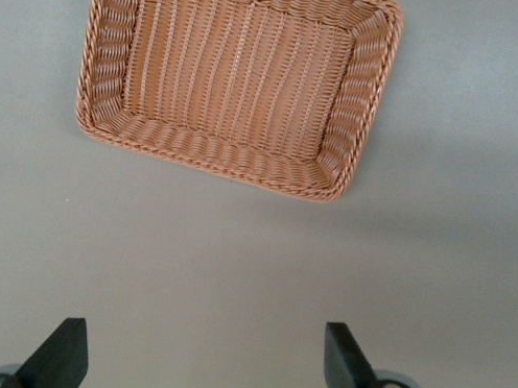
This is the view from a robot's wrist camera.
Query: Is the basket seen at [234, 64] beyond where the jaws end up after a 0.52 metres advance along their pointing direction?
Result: no
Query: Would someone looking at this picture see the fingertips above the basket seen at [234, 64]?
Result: no
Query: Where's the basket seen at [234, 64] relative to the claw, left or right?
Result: right
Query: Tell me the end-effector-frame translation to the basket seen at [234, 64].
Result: right 0.013 metres, up 0.194 metres, forward 0.374 metres
